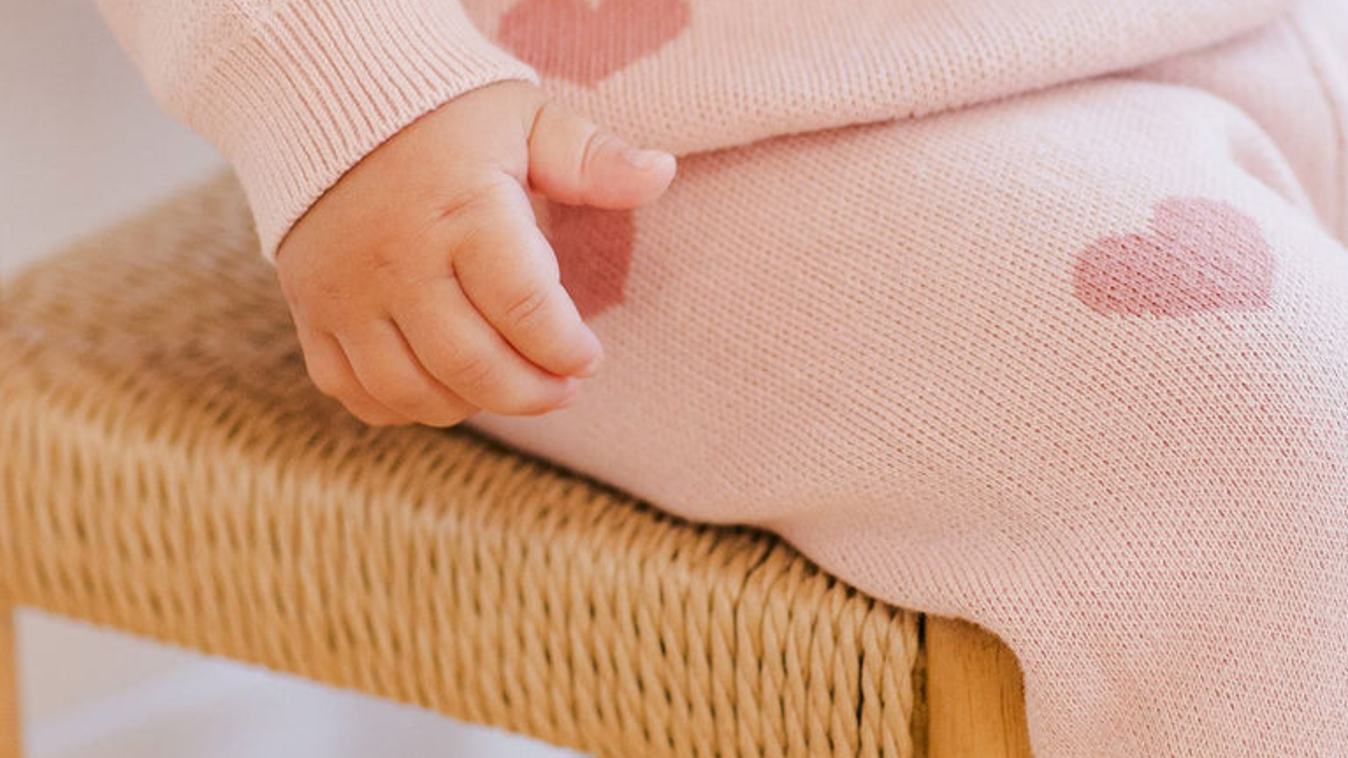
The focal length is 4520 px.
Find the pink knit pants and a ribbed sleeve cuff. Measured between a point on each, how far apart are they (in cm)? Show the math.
Pink knit pants: at (1301, 445), depth ≈ 100.0 cm
Ribbed sleeve cuff: at (341, 80), depth ≈ 100.2 cm
Gap across the image ≈ 22.8 cm
Depth gap = 100.2 - 100.0 = 0.2 cm
Straight-line distance = sqrt(gap across the image^2 + depth gap^2) = sqrt(22.8^2 + 0.2^2) = 22.8 cm
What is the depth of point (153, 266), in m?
1.182
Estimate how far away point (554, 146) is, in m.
1.006
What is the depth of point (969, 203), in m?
1.035
